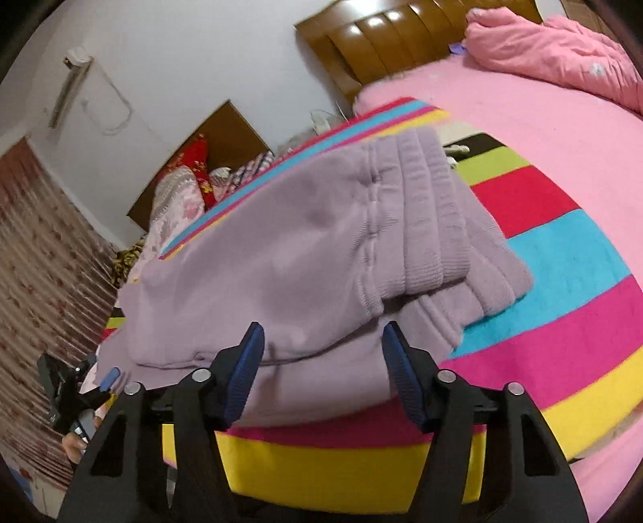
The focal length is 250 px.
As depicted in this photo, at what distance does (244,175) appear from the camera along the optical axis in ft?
4.63

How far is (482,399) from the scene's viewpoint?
0.06 m

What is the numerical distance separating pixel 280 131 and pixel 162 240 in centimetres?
105.9

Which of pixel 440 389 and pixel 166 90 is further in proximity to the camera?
pixel 166 90

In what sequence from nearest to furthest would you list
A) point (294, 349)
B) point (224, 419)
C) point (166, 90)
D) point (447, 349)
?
point (224, 419), point (447, 349), point (294, 349), point (166, 90)

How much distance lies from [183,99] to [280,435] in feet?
6.21

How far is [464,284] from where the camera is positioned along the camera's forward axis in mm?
114

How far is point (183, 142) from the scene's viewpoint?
143.6 cm

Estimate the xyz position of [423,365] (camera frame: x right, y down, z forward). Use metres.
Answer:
(0.037, 0.036, 0.081)

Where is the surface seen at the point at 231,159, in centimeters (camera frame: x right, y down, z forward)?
(-65.0, -75.9, 154.9)

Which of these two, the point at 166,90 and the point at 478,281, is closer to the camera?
the point at 478,281

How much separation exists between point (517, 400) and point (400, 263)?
0.09 meters

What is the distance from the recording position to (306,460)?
0.375 feet

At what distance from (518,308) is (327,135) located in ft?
1.61

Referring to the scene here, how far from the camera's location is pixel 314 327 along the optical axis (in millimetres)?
140

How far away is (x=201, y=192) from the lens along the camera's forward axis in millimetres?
1287

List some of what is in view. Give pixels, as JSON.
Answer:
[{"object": "pink quilt", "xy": [554, 52]}, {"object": "striped blanket", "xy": [562, 282]}, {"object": "pants", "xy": [305, 258]}, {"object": "pink bed", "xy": [522, 113]}]

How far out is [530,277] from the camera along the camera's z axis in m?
0.10
